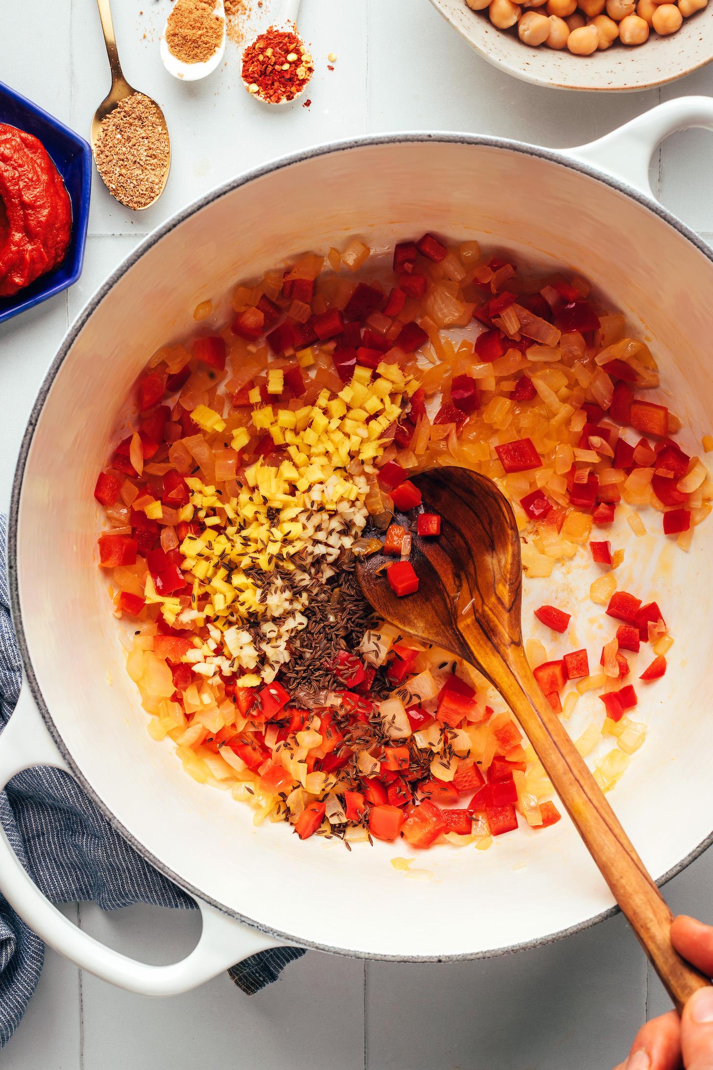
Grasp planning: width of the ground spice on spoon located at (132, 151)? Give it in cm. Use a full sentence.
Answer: The physical width of the ground spice on spoon located at (132, 151) comes out to 2.9 centimeters.
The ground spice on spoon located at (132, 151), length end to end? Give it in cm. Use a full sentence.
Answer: Taking its longest dimension, the ground spice on spoon located at (132, 151) measures about 4.6 centimeters.
